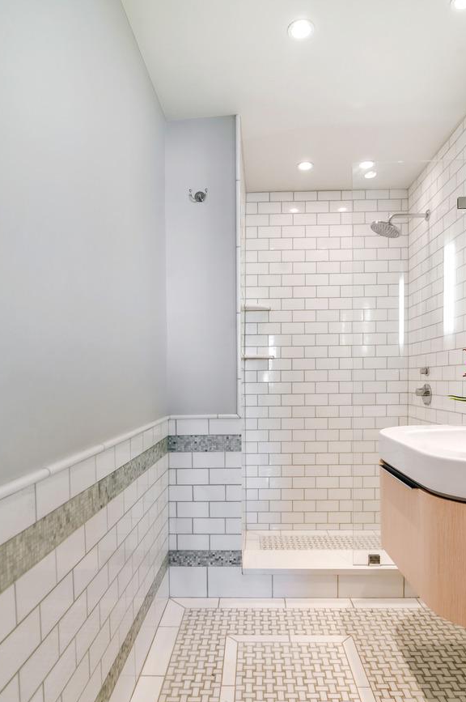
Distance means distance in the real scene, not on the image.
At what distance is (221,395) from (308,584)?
3.69 feet

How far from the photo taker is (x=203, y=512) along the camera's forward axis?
2.43 metres

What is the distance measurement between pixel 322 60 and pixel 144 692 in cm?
268

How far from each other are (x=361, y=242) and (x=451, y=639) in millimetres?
2216

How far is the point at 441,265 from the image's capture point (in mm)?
2615

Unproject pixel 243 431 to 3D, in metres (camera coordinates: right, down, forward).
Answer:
(0.08, 0.56, 3.16)

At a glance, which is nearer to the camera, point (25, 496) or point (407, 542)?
point (25, 496)

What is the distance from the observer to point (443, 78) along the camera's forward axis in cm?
223

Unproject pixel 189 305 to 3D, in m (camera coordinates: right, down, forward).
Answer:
(-0.23, -0.24, 2.53)

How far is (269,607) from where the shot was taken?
2287 millimetres

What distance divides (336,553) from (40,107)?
247cm

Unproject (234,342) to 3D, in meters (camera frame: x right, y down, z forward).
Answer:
(0.01, -0.04, 2.48)

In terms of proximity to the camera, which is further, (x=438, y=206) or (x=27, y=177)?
(x=438, y=206)

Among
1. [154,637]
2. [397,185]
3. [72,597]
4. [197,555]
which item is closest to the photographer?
[72,597]

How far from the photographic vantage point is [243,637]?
6.61 ft

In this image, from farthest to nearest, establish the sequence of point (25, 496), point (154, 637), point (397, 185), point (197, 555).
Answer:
1. point (397, 185)
2. point (197, 555)
3. point (154, 637)
4. point (25, 496)

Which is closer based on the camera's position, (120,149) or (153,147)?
(120,149)

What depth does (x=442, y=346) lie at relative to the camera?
8.48 ft

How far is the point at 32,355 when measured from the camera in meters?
1.02

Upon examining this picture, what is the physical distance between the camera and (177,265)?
8.34ft

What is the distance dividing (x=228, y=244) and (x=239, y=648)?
1.97 metres

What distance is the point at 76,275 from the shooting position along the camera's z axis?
4.21 ft

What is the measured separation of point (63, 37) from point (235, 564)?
2310mm
